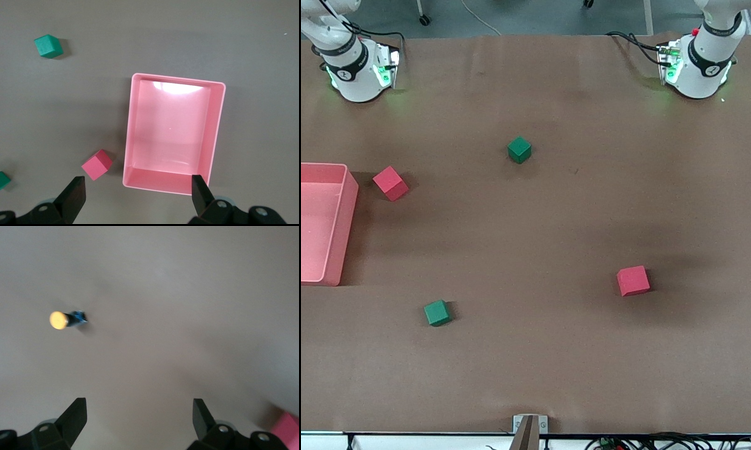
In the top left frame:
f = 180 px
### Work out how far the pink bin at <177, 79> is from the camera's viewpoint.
495 millimeters.

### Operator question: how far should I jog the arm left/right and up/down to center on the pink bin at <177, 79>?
88 millimeters right, then 110 millimeters up.

